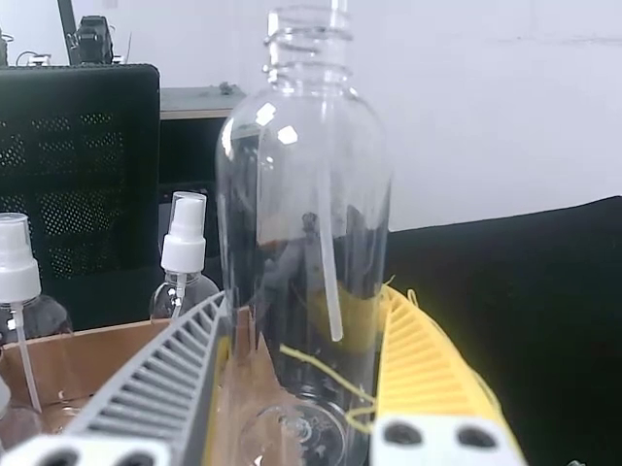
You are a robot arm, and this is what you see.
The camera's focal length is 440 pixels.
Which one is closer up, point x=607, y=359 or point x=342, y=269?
Point x=342, y=269.
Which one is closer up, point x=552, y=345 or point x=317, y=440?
Point x=317, y=440.
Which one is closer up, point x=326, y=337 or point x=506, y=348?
Point x=326, y=337.
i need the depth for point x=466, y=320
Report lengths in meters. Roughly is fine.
Around 0.42m.
